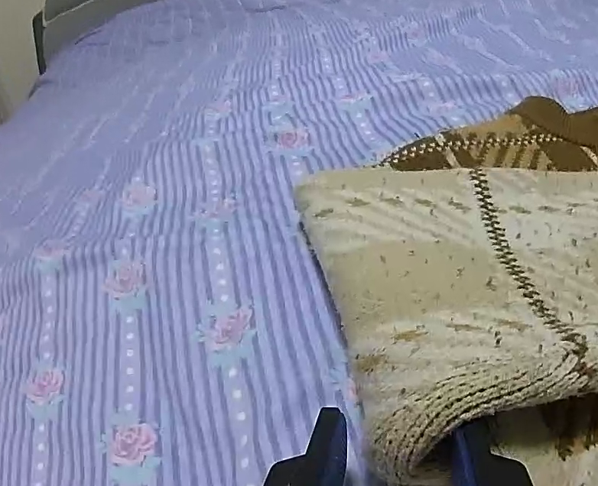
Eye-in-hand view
The image puts pixel (465, 205) at a depth of 18.6 cm.
Of pixel (181, 449) and pixel (161, 333), the one sitting further away is pixel (161, 333).
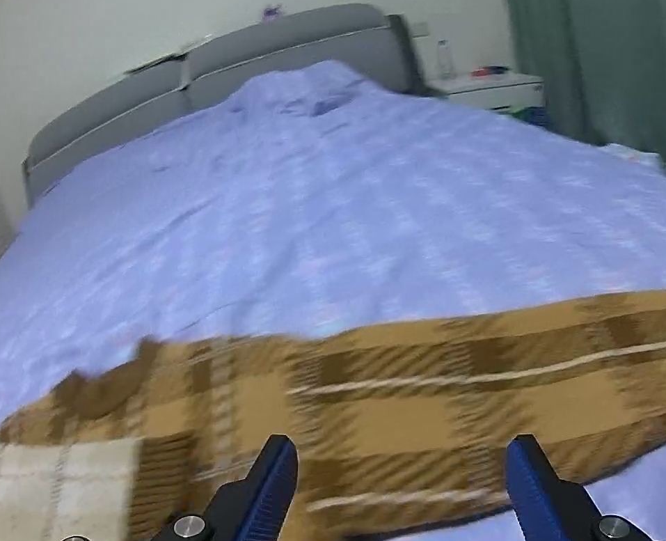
The image puts pixel (408, 150) at a depth of 64.2 cm.
Of pixel (381, 129) and pixel (264, 134), the one sitting further away is pixel (264, 134).
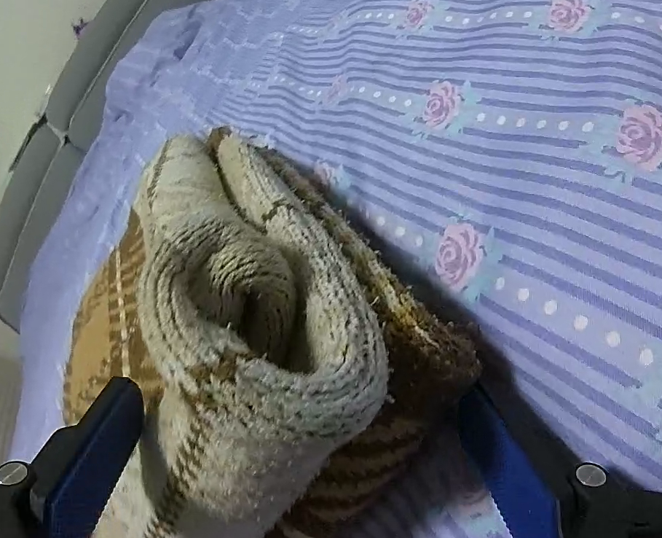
The image puts pixel (2, 402) at a depth of 175.4 cm.
Of pixel (400, 135) and pixel (344, 412), the one sitting further away is pixel (400, 135).
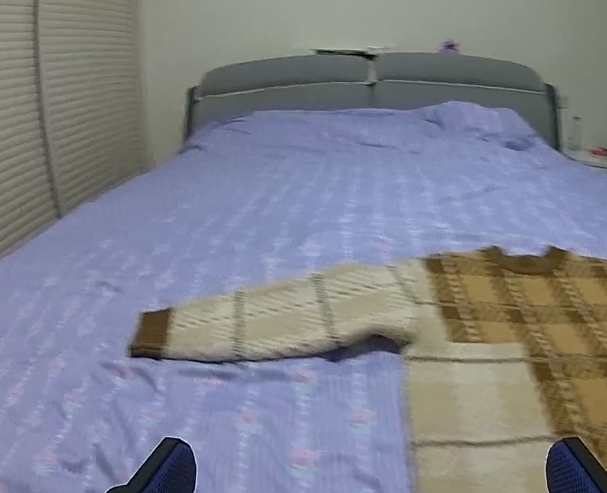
The image puts pixel (420, 331) at a depth of 40.5 cm.
Of pixel (599, 137) and pixel (447, 250), the one sitting further away is pixel (599, 137).
